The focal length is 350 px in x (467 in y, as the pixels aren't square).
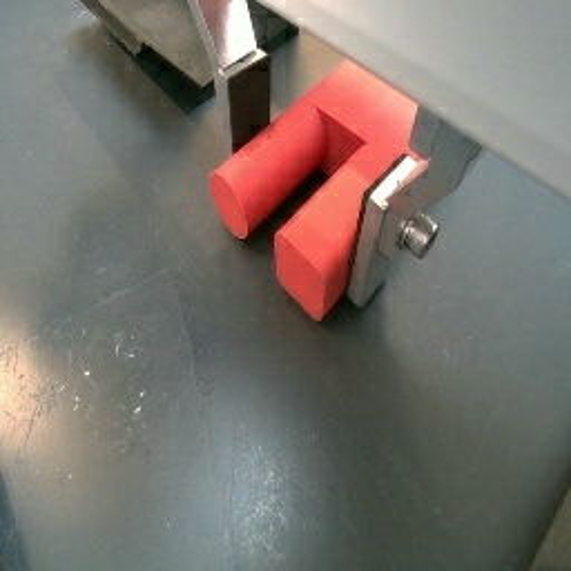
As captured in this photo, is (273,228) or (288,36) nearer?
(273,228)

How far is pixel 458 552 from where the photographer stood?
0.333 ft

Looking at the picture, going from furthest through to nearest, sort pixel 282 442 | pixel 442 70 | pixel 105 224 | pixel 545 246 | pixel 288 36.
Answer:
1. pixel 288 36
2. pixel 105 224
3. pixel 545 246
4. pixel 282 442
5. pixel 442 70

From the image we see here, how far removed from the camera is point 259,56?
0.479 ft

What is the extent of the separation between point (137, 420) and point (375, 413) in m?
0.084

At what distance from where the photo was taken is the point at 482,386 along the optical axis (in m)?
0.121

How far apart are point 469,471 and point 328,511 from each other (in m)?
0.046

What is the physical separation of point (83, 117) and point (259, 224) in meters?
0.127

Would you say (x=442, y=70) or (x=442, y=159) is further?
(x=442, y=159)

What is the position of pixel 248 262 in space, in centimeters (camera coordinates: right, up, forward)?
(-1.3, 0.8, 15.1)

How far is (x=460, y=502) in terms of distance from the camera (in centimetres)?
10.7

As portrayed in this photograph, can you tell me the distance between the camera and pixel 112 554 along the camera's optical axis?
0.107 m

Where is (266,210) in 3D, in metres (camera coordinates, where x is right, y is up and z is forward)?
(-0.005, 0.025, 0.149)

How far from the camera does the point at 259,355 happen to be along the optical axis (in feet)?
0.433

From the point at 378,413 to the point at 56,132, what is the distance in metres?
0.205

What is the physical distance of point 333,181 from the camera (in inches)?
5.48

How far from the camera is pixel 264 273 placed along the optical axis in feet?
0.485

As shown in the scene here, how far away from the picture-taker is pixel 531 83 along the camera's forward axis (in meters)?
0.053

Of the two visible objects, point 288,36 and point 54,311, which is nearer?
point 54,311

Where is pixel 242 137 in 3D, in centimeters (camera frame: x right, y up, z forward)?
(-1.7, 5.3, 16.2)

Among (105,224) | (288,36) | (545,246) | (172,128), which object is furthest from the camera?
(288,36)

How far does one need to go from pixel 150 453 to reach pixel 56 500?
3.2 cm

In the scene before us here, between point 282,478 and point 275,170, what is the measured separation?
0.092 meters
